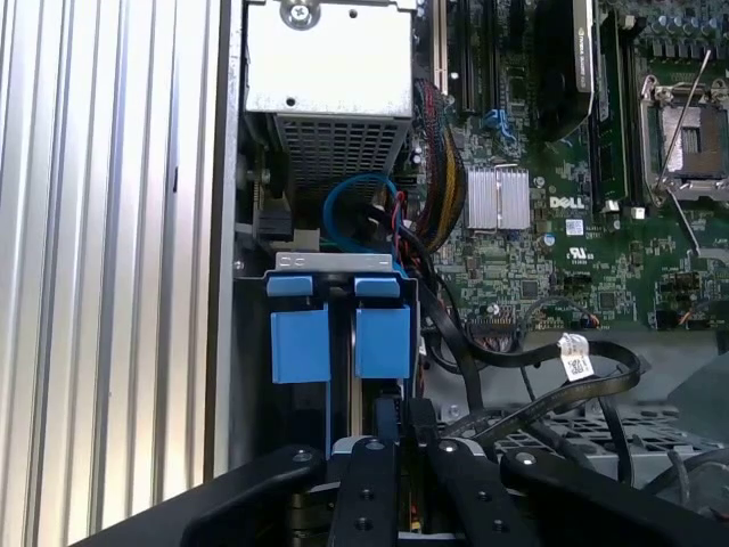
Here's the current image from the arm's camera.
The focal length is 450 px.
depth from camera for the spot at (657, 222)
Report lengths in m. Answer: Approx. 0.329 meters
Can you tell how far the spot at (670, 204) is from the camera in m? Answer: Approx. 0.328 meters
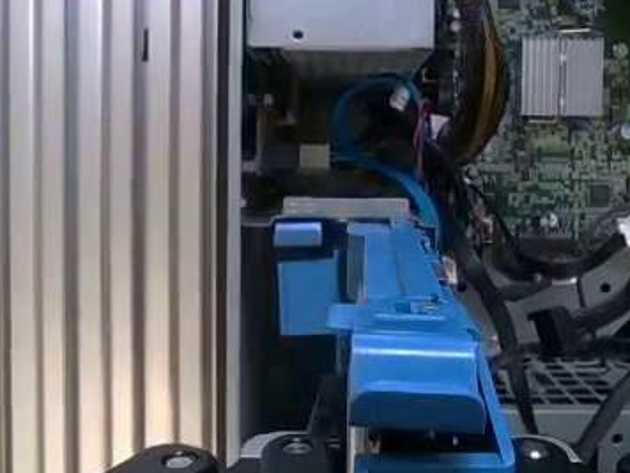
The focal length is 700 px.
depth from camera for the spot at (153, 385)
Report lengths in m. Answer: Approx. 0.417 meters
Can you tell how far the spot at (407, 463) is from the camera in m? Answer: Approx. 0.105 meters
